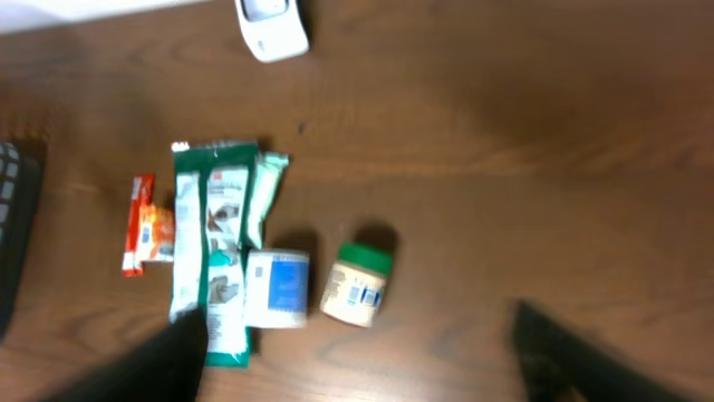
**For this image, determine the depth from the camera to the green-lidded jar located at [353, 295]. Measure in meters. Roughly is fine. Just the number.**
0.39

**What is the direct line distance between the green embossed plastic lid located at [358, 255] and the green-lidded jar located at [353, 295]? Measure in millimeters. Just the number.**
44

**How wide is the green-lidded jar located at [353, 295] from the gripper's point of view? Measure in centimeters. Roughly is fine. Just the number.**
6

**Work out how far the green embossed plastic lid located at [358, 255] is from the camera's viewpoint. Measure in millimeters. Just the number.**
403

